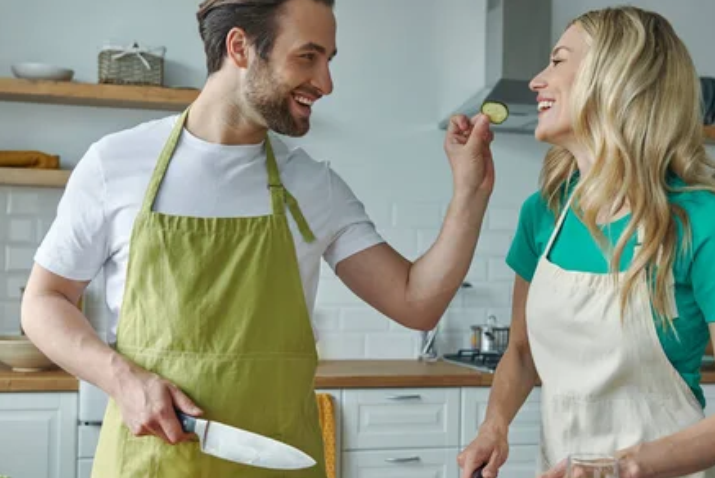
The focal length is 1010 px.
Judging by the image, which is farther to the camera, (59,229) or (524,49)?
(524,49)

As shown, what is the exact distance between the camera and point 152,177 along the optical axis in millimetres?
2056

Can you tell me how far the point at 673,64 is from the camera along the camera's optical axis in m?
1.92

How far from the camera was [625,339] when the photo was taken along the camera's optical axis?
190cm

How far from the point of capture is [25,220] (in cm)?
419

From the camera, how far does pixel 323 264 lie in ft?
14.8

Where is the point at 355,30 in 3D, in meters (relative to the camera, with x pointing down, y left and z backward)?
(-0.93, 0.01, -4.56)

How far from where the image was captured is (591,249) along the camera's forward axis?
79.5 inches

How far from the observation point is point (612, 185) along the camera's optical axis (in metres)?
1.93

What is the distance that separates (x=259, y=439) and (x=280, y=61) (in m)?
0.77

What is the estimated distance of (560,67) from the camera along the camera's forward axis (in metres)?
2.05

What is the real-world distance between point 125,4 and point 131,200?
252cm

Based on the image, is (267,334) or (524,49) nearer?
(267,334)

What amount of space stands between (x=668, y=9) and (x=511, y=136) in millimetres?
1047

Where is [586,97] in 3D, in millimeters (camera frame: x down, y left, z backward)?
(-273, -442, -1951)

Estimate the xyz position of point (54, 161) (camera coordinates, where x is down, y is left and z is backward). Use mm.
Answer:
(-307, 1199, -4061)

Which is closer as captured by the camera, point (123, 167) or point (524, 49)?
point (123, 167)

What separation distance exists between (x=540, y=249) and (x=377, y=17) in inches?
102

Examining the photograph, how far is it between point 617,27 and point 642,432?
0.78 m

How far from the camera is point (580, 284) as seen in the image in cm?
198

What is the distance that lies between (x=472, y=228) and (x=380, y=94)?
262 cm
